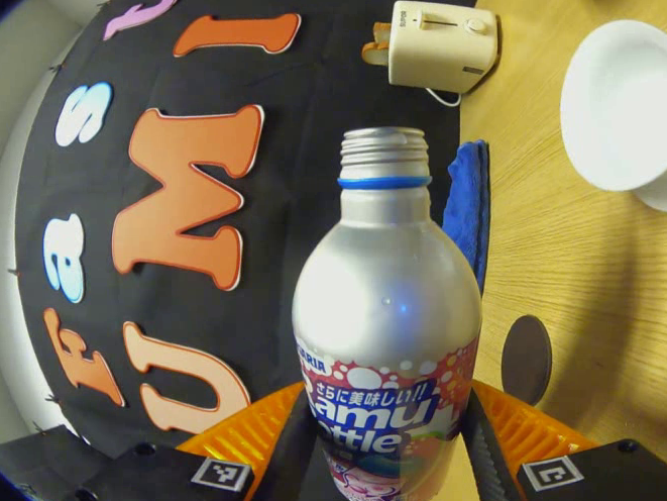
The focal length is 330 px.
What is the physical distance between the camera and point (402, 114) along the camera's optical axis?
0.54m

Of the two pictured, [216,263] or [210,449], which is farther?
[216,263]

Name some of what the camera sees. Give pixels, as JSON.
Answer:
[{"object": "teacup", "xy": [629, 103]}, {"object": "silver water bottle", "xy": [387, 309]}]

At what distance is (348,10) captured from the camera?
0.49 m

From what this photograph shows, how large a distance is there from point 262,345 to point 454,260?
0.49 meters

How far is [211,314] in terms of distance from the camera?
0.54 m

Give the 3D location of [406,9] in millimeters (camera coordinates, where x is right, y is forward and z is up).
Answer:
(81, 316, 376)

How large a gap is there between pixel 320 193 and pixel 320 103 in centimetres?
19.6

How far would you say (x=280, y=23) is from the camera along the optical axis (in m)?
0.51

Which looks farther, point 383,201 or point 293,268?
point 293,268

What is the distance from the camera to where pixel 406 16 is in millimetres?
321

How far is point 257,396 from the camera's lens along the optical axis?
20.62 inches

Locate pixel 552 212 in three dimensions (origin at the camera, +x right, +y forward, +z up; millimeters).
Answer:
(177, 218, 36)

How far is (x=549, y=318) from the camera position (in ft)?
0.66

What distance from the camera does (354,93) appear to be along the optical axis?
21.08 inches

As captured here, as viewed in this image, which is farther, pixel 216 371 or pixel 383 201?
pixel 216 371

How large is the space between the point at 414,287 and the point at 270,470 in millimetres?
76

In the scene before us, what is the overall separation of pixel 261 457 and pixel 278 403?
37 mm
